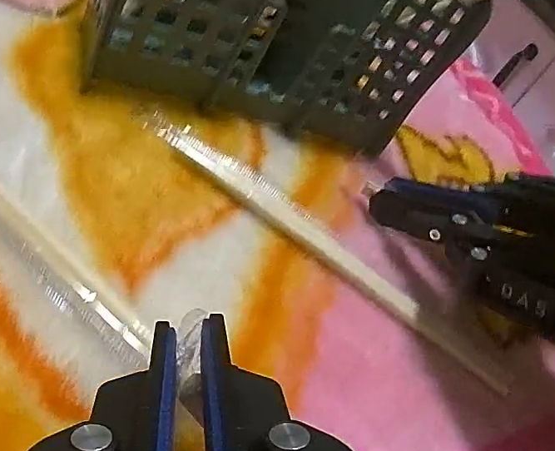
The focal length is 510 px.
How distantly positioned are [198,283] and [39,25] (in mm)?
151

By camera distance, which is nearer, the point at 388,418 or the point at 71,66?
the point at 388,418

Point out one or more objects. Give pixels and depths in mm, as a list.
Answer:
- grey slotted caddy (265, 22): 209 mm

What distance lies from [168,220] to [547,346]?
0.815 feet

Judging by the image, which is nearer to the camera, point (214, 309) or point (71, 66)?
point (214, 309)

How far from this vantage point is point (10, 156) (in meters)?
0.161

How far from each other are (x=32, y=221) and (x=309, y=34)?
15.4 cm

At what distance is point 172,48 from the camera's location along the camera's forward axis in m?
0.207

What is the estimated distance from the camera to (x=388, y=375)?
0.194 m

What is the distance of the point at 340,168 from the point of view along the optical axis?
27.1cm

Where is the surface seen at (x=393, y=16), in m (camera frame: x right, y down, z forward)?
(0.058, -0.096, 0.223)

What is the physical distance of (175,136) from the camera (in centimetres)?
21.1

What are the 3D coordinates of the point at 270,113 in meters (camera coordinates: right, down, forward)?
(-0.003, -0.056, 0.254)

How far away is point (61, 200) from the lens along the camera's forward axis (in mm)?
162

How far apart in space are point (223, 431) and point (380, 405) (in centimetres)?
11.8

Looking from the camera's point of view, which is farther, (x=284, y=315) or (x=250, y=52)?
(x=250, y=52)

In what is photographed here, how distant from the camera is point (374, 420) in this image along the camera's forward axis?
176 millimetres

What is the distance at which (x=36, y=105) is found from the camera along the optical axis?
0.182 metres
